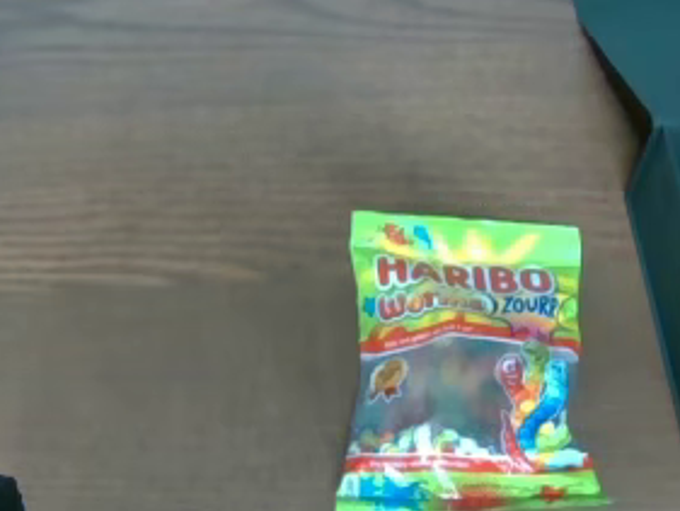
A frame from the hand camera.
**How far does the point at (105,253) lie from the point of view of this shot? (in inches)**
20.9 inches

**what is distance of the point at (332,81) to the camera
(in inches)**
23.0 inches

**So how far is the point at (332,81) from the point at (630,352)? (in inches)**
11.2 inches

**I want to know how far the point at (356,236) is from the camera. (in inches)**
19.0 inches

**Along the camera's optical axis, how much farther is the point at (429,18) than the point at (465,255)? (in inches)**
5.1 inches

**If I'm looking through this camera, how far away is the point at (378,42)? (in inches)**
23.5 inches

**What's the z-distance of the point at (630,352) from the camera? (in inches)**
18.2 inches

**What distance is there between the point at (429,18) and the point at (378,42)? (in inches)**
1.8 inches

